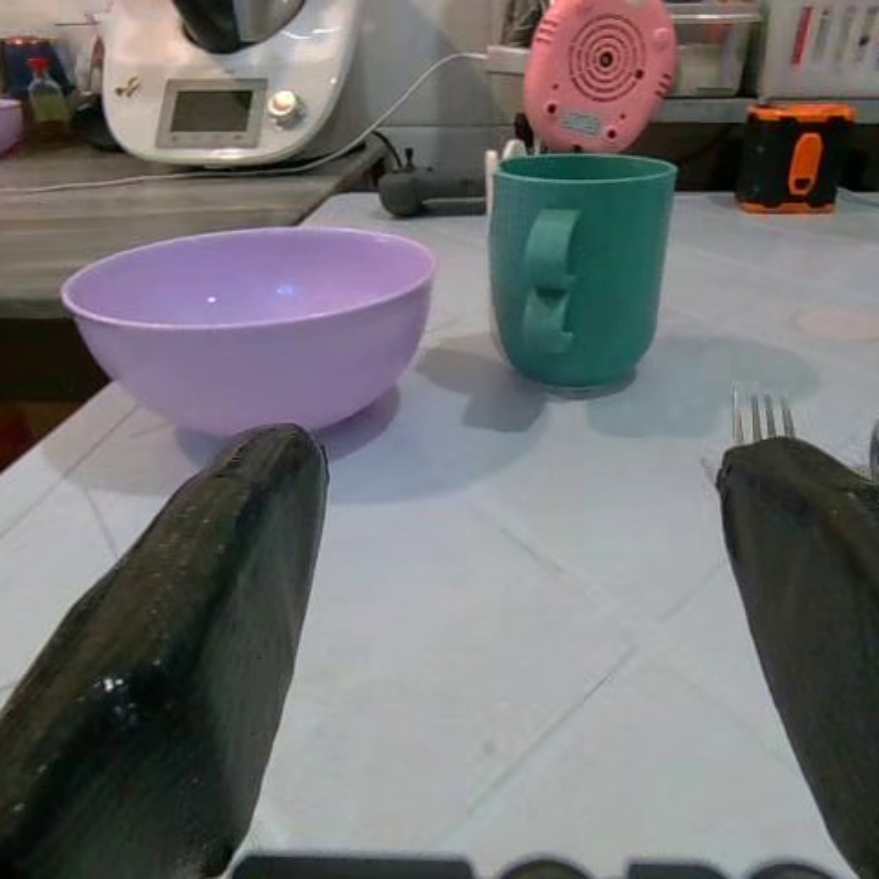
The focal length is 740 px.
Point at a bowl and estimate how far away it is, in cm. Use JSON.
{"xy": [233, 330], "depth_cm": 22.7}
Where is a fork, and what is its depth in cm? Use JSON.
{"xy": [757, 422], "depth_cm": 31.4}
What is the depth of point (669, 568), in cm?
23.0
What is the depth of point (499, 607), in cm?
21.4
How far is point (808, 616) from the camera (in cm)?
7.7
